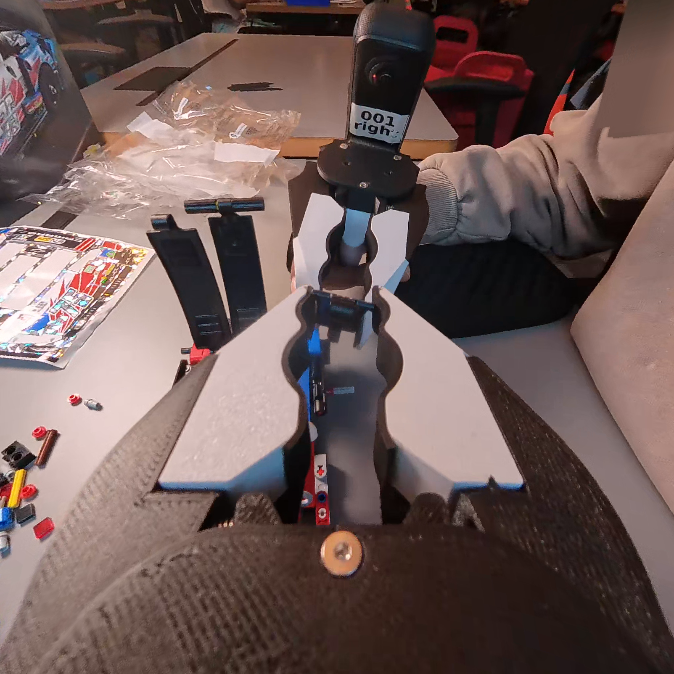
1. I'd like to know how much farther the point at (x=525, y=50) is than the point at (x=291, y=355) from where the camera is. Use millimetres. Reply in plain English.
by 876 millimeters
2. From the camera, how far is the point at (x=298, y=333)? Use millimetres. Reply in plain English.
Maybe 104 millimeters.
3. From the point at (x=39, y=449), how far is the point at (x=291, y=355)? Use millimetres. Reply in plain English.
Close to 247 millimeters.
